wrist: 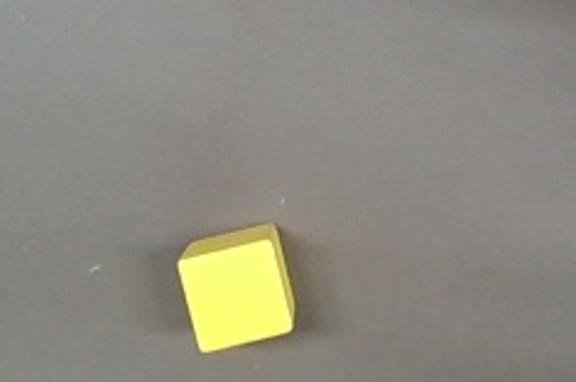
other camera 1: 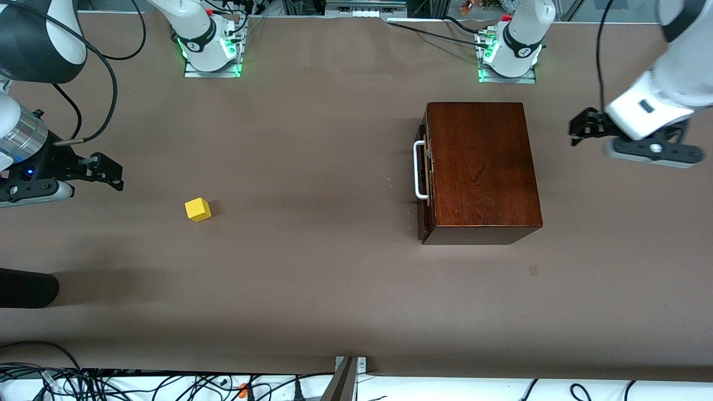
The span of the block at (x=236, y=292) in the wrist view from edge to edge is 2.1 inches.
